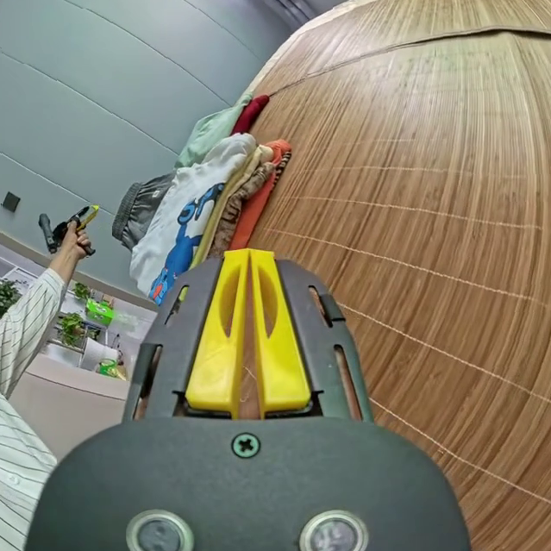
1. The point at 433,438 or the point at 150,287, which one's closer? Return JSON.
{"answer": "point at 433,438"}
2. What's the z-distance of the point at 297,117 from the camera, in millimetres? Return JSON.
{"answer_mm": 580}
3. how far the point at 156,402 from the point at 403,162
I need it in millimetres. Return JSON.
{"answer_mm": 397}
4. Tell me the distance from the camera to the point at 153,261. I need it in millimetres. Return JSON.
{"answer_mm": 528}
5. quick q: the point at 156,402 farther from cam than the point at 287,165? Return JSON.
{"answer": false}
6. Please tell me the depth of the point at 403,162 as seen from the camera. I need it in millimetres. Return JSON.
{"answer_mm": 313}
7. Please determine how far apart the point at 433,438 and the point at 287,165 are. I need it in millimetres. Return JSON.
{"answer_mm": 549}
